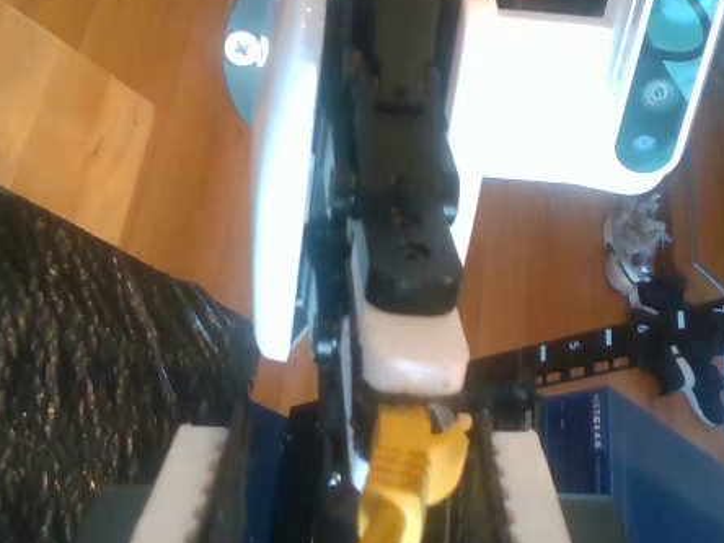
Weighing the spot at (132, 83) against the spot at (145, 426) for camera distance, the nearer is the spot at (145, 426).
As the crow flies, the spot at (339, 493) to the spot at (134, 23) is 5 feet.
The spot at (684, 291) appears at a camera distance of 9 feet.
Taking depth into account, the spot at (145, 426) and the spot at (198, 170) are 5 feet apart.
